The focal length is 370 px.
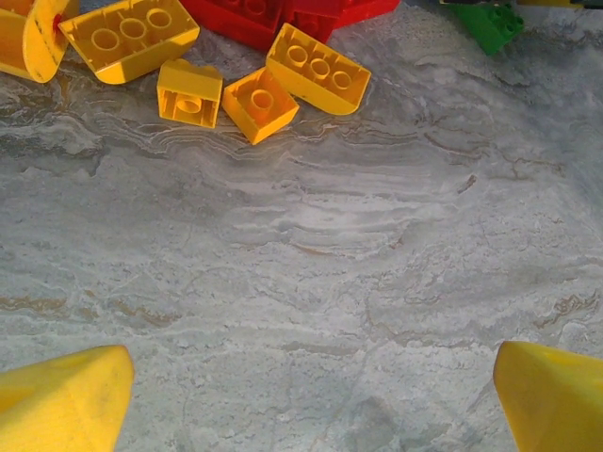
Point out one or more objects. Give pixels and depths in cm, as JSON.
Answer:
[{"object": "yellow legos", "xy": [318, 68], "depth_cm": 23.7}]

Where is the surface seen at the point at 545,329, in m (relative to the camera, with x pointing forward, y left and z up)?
(0.270, -0.177, -0.076)

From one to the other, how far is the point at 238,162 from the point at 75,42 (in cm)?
10.3

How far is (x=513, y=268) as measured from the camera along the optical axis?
0.273 m

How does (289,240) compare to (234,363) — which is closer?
(234,363)

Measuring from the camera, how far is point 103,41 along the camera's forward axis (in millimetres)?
195

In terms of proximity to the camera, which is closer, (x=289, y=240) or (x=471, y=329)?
(x=289, y=240)

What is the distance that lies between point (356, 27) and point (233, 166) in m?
0.152

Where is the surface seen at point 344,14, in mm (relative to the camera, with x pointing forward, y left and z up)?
(260, -27, 150)

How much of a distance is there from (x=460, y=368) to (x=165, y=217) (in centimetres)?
20.7

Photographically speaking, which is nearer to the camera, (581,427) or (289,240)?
(581,427)

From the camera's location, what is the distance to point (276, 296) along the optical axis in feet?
0.698

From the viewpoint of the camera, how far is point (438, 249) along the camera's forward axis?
256 mm

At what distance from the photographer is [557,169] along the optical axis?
0.313 meters

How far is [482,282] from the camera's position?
0.261 meters

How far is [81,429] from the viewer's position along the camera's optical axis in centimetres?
7.5

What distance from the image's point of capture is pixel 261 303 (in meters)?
0.209
